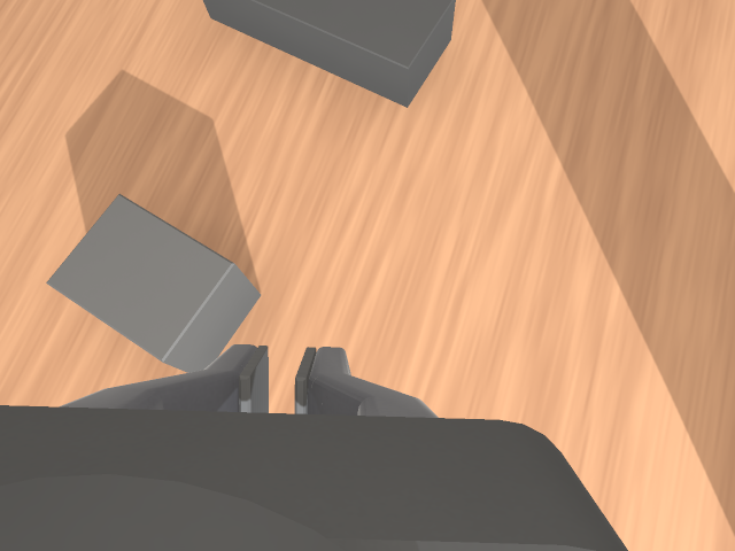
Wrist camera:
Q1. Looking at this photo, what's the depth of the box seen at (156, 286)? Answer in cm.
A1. Around 22.0 centimeters.

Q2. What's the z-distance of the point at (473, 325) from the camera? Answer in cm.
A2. That's 25.4 centimeters.

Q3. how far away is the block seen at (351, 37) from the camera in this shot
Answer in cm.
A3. 27.1 centimeters, roughly.

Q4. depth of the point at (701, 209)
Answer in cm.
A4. Roughly 26.6 centimeters.

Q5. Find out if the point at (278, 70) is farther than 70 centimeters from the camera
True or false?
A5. false

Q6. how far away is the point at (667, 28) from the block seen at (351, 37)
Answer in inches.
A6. ~6.8 inches

